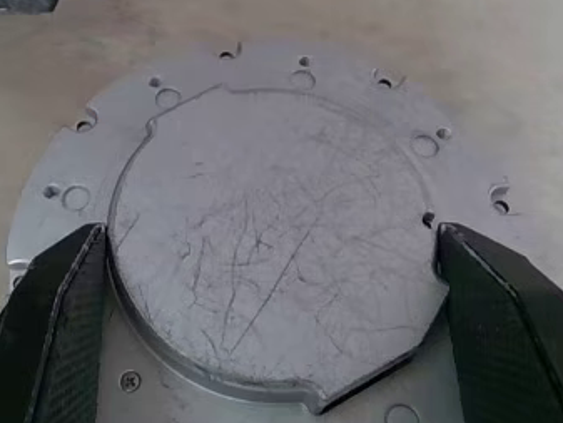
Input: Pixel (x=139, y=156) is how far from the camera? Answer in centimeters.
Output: 10.9 cm
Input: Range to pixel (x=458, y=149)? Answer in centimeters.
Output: 11.7 cm
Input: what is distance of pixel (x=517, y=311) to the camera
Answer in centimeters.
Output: 8.2 cm
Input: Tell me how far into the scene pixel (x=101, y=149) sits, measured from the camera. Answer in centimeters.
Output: 11.3 cm
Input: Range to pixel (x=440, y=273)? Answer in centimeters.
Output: 10.2 cm
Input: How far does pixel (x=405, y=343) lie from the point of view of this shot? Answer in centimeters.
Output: 9.7 cm
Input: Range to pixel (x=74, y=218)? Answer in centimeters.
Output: 10.5 cm
